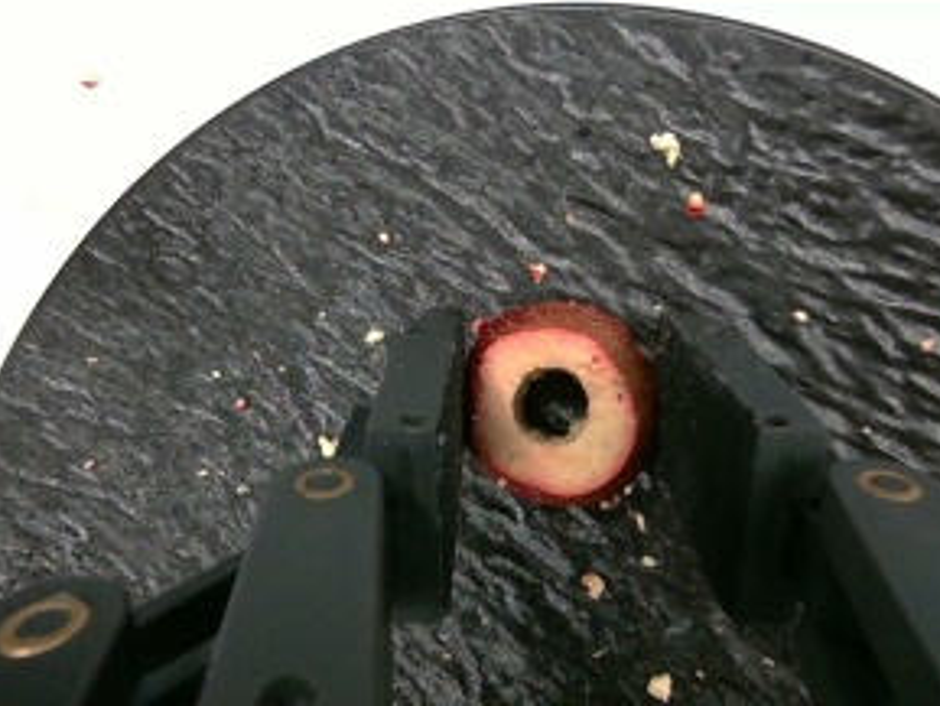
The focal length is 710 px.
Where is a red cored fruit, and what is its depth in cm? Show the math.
Location: (564, 398)
Edge pixels: (564, 304), (564, 502)
Apparent size = 502 - 304 = 198 px
True size ≈ 2.4 cm
Distance from the camera = focal length × true size / apparent size = 710 × 2.4 / 198 = 8.6 cm
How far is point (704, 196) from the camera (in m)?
0.112
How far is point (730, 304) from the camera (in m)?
0.112
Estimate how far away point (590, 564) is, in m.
0.116
